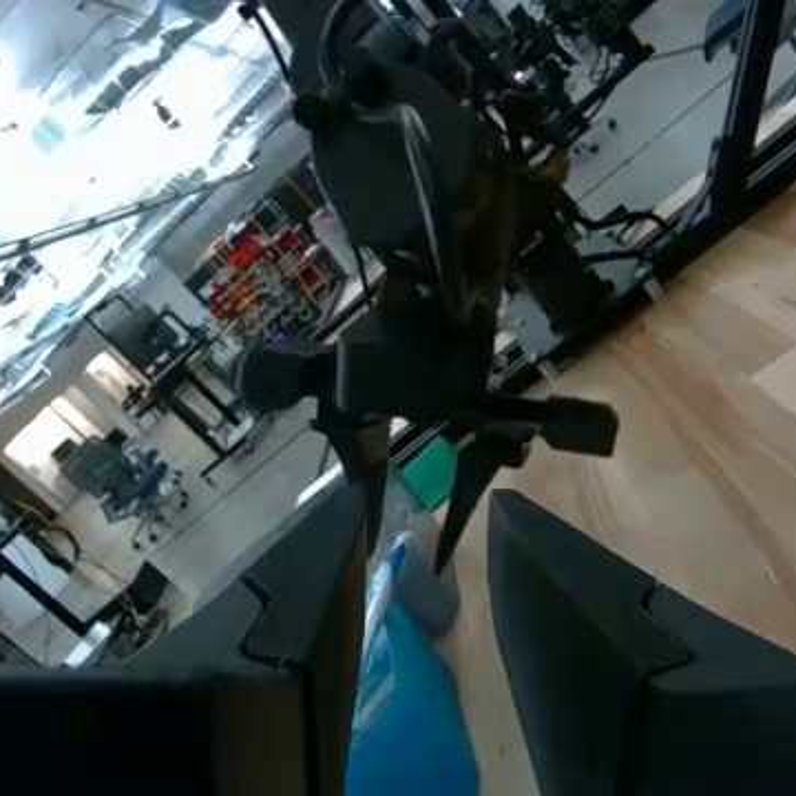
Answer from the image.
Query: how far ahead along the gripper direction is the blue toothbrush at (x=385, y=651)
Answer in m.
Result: 0.202 metres
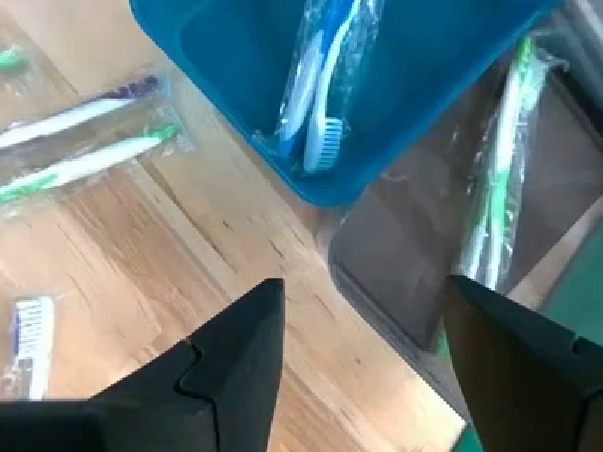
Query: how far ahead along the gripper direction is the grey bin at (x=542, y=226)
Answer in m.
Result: 0.183 metres
